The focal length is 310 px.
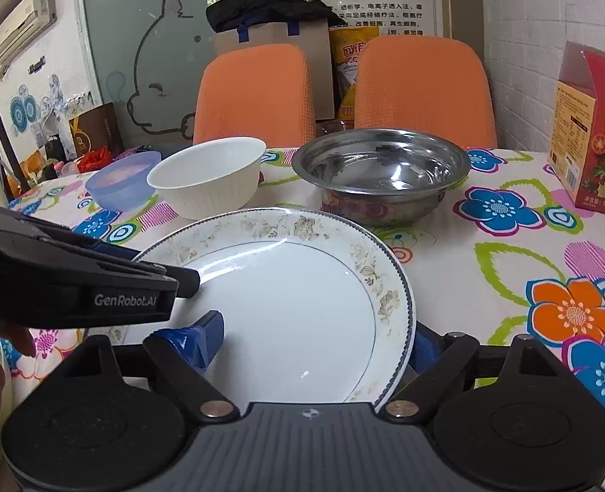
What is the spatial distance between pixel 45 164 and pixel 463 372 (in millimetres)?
2152

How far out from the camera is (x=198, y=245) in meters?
0.21

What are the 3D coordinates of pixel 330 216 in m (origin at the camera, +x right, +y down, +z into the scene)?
(0.018, -0.019, 0.200)

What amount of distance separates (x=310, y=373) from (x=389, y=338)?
41 mm

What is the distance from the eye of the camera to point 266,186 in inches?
12.57

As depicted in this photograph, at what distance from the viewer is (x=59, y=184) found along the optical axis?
1.605 feet

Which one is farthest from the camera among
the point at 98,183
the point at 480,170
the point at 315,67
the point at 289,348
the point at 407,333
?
the point at 315,67

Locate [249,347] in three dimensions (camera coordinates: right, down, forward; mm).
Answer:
(-28, 54, 162)

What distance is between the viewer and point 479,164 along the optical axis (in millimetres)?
309

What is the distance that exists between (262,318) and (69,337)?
0.488 ft

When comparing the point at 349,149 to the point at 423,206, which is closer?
the point at 423,206

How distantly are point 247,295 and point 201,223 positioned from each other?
65mm

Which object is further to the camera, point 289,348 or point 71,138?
point 71,138

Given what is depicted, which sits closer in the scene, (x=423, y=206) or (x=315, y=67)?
(x=423, y=206)

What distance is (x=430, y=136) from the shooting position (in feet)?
0.86

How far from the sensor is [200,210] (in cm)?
25.8

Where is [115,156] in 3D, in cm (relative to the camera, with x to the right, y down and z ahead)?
(-100.7, -46.9, 143.7)

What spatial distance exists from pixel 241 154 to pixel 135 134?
157.1 centimetres

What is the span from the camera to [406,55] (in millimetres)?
669

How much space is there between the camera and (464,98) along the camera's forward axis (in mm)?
666

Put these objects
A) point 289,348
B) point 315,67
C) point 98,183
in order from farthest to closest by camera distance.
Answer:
point 315,67 → point 98,183 → point 289,348

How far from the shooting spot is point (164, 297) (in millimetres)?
119

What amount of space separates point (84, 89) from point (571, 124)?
2119mm
